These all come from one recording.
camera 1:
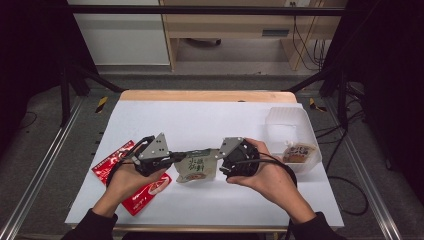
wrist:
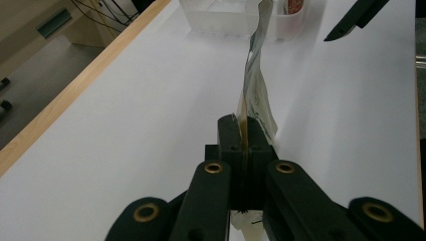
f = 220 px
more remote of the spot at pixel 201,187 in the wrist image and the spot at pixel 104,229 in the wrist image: The spot at pixel 104,229 in the wrist image
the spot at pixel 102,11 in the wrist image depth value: 146.7 cm
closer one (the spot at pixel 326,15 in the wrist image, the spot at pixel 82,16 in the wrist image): The spot at pixel 326,15 in the wrist image
